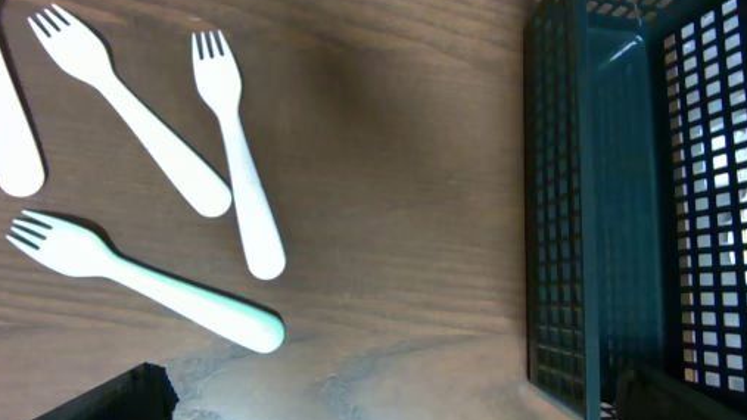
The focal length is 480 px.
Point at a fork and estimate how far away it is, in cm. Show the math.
Location: (77, 50)
Endpoints: (41, 12), (228, 208)
Apparent span = √((228 − 41)² + (208 − 12)²) = 271 px
Real span ≈ 15.8 cm
Depth = focal length × real span / apparent span = 480 × 15.8 / 271 = 28.0 cm
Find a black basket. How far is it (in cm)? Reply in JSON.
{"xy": [662, 280], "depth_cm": 32.9}
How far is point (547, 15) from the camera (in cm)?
30.4
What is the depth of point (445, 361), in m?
0.296
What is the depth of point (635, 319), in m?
0.324
